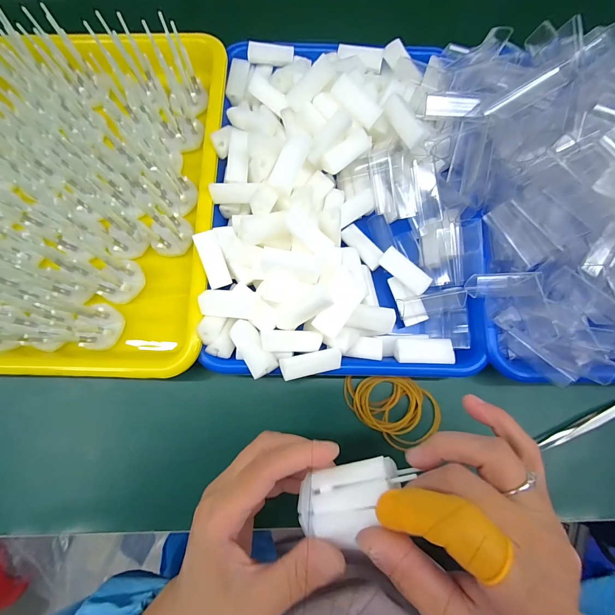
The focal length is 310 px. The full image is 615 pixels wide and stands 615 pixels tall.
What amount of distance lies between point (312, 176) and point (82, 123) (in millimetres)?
235

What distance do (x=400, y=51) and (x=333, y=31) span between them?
197.3 centimetres

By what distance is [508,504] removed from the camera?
0.466ft

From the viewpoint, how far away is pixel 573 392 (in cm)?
28.1

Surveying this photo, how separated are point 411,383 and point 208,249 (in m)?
0.205

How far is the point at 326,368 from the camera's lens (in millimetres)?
240

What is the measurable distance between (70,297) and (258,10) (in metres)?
1.729

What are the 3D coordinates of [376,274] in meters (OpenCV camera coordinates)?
(0.063, -0.030, 0.288)

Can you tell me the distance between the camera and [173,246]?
0.920 feet

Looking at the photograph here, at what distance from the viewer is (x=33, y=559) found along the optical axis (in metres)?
0.409

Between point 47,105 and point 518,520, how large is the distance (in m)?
0.456

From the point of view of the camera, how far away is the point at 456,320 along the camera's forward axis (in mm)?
273

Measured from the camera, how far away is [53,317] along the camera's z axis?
0.256m

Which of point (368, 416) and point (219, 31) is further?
point (219, 31)

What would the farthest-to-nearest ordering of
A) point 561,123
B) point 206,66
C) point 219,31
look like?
point 219,31
point 206,66
point 561,123

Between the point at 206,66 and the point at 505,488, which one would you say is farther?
the point at 206,66

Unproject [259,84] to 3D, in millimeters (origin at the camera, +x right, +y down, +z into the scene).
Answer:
(-45, -210, 294)

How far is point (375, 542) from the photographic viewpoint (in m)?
0.145

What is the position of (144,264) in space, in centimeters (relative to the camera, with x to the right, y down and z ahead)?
(-14.7, -3.9, 28.1)

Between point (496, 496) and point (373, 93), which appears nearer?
point (496, 496)

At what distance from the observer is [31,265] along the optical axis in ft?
0.913

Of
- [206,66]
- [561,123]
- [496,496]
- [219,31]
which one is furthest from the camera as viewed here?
[219,31]

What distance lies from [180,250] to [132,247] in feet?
0.144
